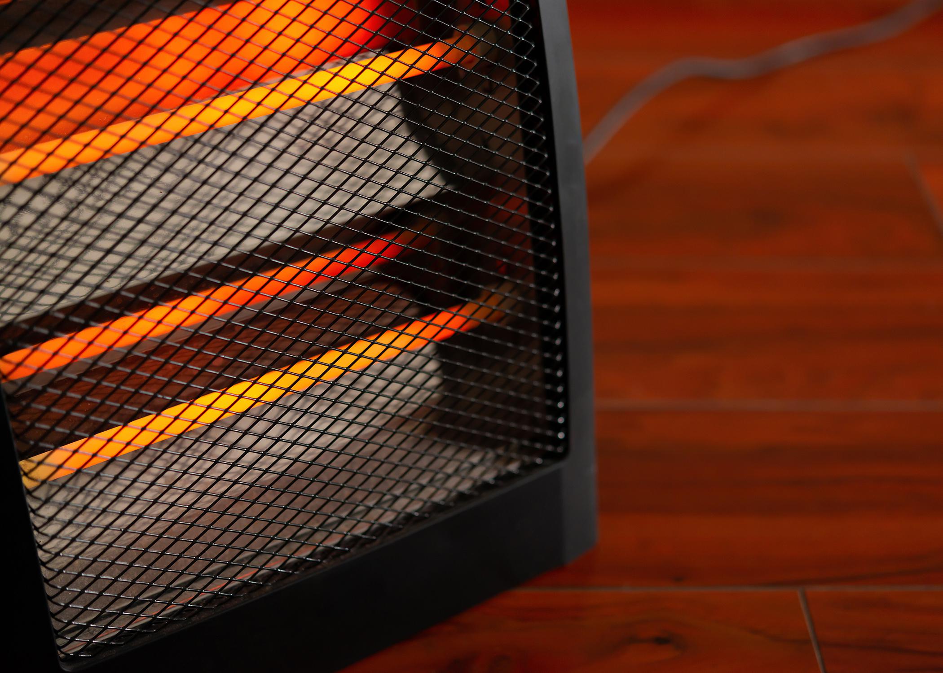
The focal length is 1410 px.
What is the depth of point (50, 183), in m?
0.45
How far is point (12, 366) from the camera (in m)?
0.46
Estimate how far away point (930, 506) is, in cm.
62.5
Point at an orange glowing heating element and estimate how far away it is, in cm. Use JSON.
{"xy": [257, 391], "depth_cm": 50.1}
